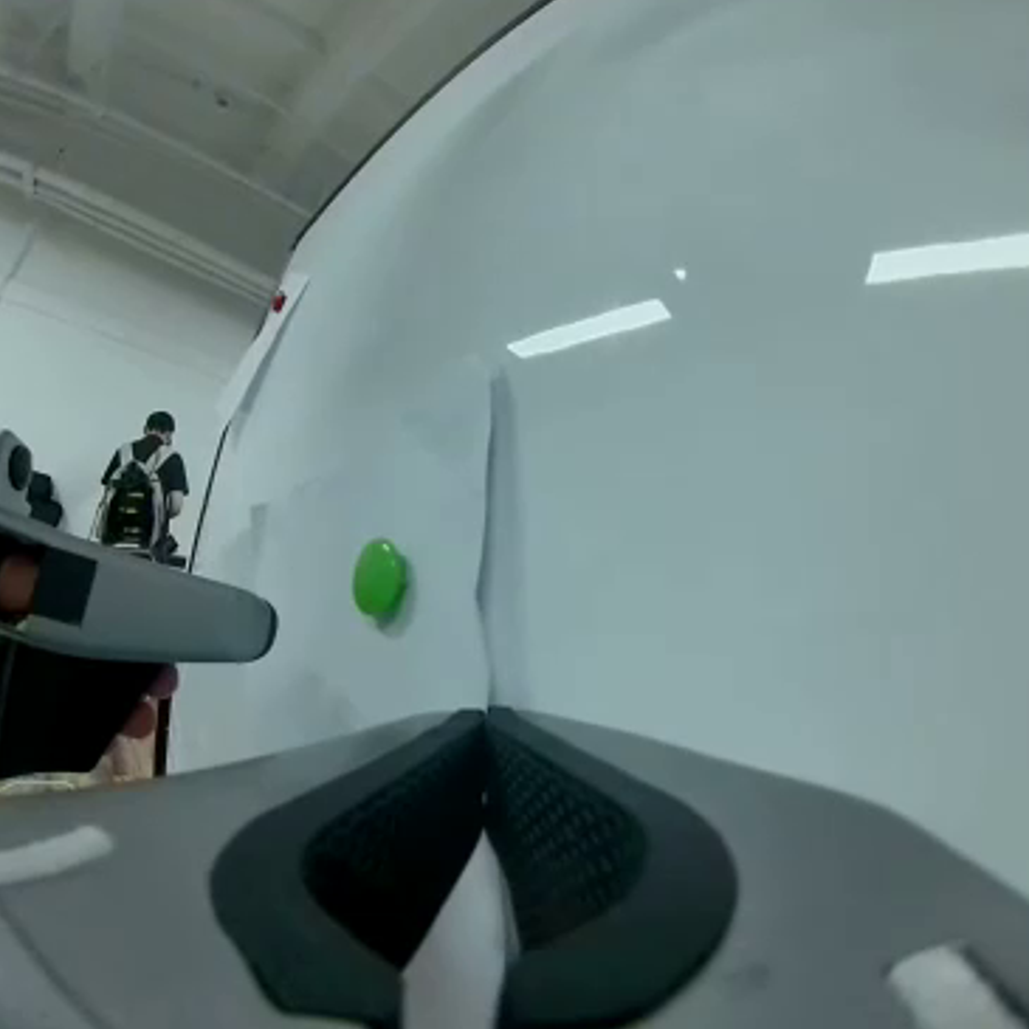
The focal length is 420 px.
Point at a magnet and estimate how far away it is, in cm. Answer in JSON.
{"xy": [379, 582], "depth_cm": 15.2}
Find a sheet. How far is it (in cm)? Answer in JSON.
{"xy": [432, 655], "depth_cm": 13.5}
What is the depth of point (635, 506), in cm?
9.9
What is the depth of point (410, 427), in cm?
18.1
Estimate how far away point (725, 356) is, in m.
0.091
